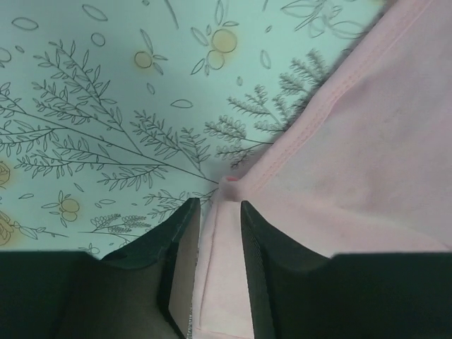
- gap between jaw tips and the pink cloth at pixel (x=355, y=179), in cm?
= 9.8
